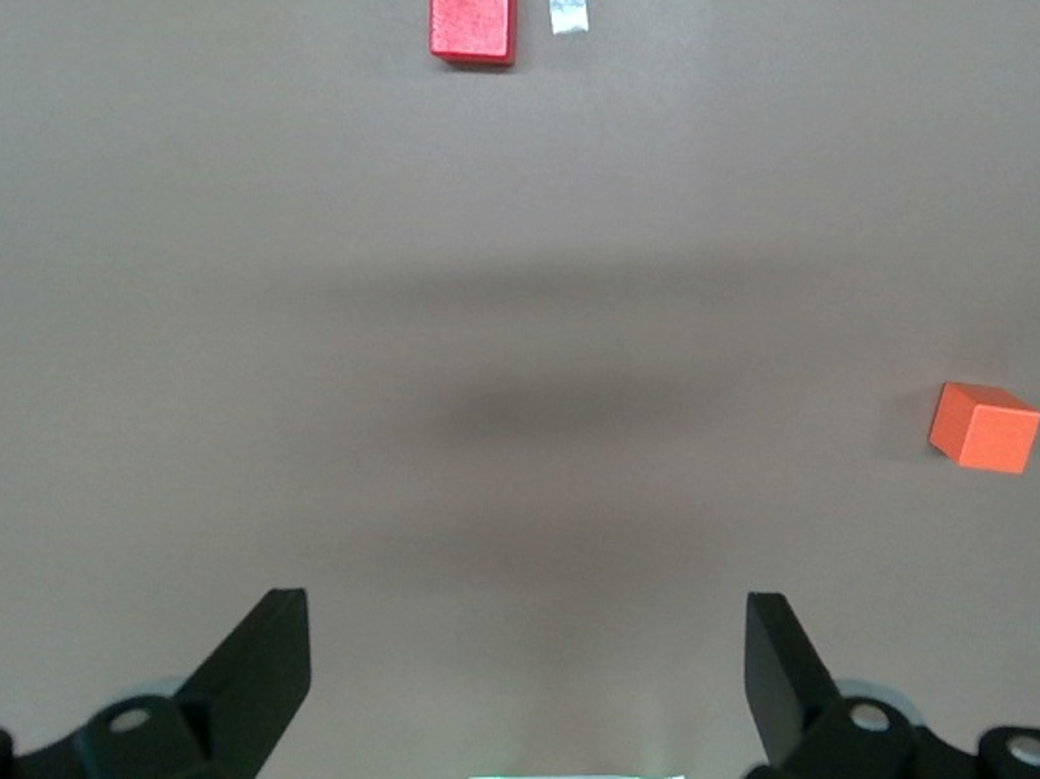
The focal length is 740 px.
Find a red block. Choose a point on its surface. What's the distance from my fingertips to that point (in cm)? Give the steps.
Where the fingertips would meet: pixel (530, 608), depth ≈ 16.4 cm
Red block: pixel (475, 4), depth ≈ 44.6 cm
Forward = object depth - fingertip depth = 44.6 - 16.4 = 28.2 cm
Right of the fingertips ≈ -5.1 cm
Down from the fingertips ≈ -25.8 cm
Distance = √(forward² + right² + down²) = √(28.2² + (-5.1)² + (-25.8)²) = 38.6 cm
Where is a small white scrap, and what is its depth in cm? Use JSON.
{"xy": [567, 2], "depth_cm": 49.1}
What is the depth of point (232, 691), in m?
0.12
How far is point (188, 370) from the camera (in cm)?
55.1
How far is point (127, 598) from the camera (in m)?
0.60
